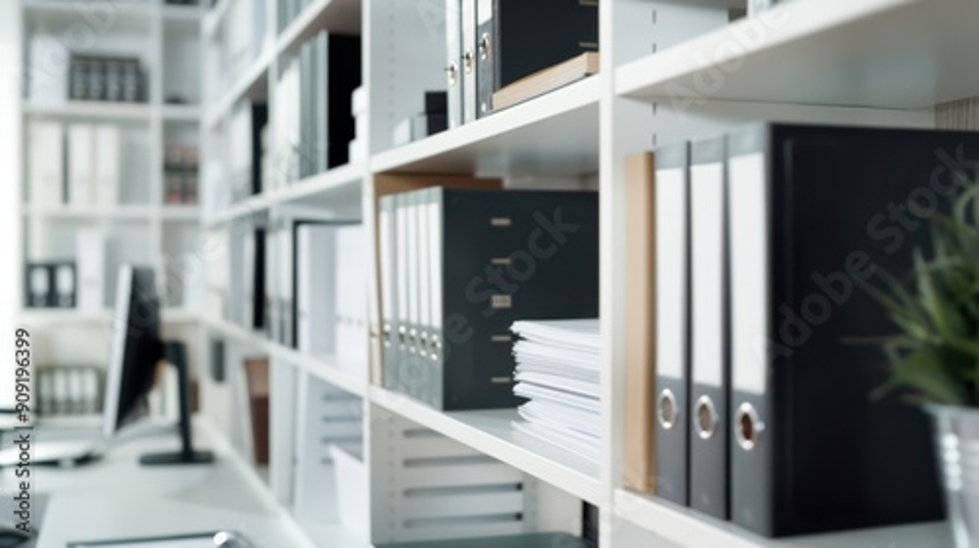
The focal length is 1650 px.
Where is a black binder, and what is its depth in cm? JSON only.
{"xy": [705, 329], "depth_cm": 140.5}
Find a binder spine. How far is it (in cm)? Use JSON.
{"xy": [748, 331], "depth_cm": 135.2}
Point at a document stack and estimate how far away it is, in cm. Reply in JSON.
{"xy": [560, 382], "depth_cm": 175.7}
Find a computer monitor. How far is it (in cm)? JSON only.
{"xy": [143, 363], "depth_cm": 350.7}
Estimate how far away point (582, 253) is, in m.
2.09
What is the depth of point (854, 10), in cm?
122.5
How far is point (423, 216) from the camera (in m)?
2.07
